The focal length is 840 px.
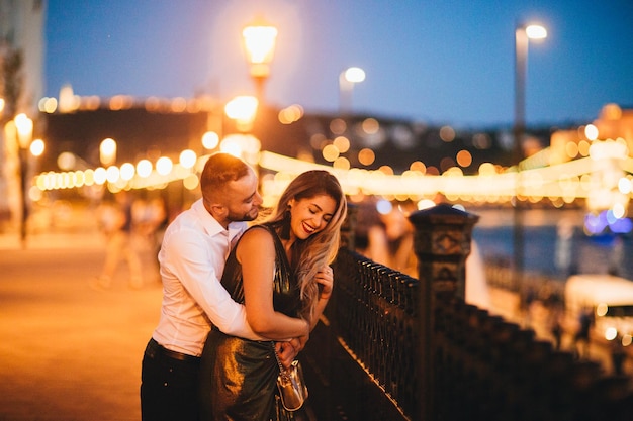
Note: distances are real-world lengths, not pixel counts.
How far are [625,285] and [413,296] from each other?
33.4m

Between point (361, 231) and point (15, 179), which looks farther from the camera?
point (15, 179)

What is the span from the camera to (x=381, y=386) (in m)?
4.59

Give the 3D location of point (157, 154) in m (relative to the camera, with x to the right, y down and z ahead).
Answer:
(-14.76, -5.16, 77.56)

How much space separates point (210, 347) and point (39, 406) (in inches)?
140

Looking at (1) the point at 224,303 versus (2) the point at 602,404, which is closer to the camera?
(2) the point at 602,404

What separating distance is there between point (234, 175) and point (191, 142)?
52729mm

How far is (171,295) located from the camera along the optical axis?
3787 mm

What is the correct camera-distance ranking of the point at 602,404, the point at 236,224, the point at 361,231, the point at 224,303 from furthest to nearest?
the point at 361,231 > the point at 236,224 > the point at 224,303 > the point at 602,404

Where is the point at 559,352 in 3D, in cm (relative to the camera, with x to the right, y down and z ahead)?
(69, 40, 237)

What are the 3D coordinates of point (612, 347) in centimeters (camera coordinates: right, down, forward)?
(679, 316, 1922)

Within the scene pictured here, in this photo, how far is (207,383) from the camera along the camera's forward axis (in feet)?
11.6

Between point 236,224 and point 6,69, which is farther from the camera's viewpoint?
point 6,69

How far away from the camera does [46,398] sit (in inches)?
270

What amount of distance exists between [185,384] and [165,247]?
637 millimetres

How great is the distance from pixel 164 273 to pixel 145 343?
6.24 meters

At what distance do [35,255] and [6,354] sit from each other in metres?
16.7

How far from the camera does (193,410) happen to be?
382cm

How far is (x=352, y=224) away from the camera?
6914 millimetres

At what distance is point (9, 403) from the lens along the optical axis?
6.60 metres

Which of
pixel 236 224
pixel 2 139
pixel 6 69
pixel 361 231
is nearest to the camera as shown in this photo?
pixel 236 224

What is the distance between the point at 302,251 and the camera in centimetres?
370

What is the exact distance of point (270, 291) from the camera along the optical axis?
11.0ft
